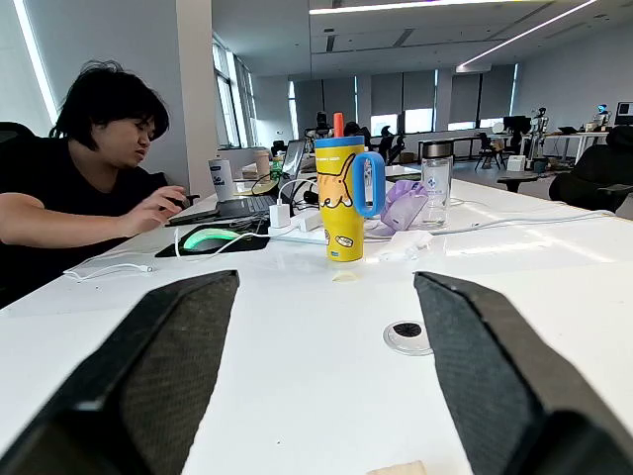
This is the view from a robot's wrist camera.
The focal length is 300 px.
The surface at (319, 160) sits 49.4 cm from the camera.
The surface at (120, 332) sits 5.9 cm from the camera.
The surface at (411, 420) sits 22.3 cm from the camera.
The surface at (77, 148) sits 80.1 cm from the camera.
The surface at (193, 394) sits 7.1 cm from the camera.
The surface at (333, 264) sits 52.8 cm from the camera.
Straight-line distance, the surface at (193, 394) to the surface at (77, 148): 101.5 cm.
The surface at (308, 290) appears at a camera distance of 43.7 cm.
